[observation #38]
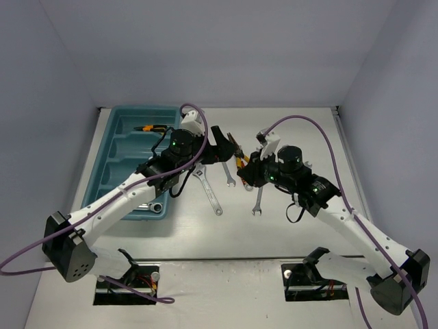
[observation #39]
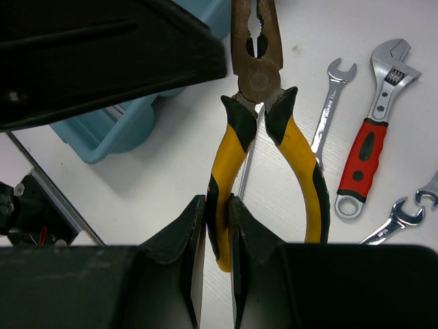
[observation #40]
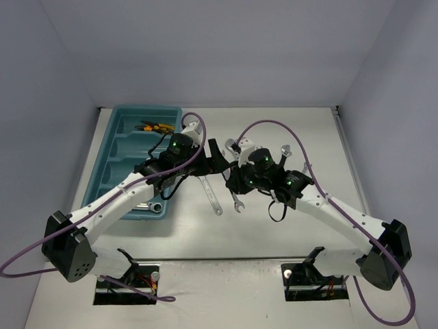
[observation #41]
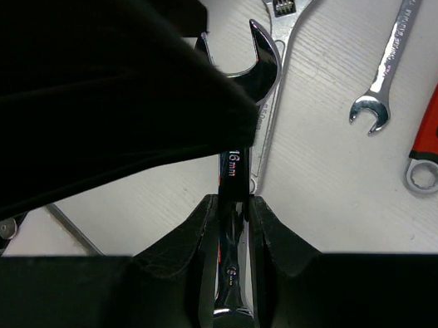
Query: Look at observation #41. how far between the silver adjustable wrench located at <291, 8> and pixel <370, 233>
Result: approx. 0.221 meters
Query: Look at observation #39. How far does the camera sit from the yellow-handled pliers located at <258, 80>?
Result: approx. 0.118 meters
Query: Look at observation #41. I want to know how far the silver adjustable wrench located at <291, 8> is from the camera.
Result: approx. 0.305 meters
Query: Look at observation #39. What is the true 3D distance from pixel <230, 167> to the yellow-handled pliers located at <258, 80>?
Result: approx. 0.042 meters
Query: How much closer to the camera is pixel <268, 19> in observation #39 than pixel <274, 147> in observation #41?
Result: 0.204 meters
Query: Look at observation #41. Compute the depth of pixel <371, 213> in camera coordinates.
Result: approx. 0.285 meters
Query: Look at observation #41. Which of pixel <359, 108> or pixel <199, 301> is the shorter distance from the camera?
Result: pixel <199, 301>
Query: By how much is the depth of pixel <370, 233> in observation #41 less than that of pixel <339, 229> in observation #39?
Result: 0.046 meters
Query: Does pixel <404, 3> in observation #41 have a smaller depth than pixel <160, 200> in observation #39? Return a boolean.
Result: true
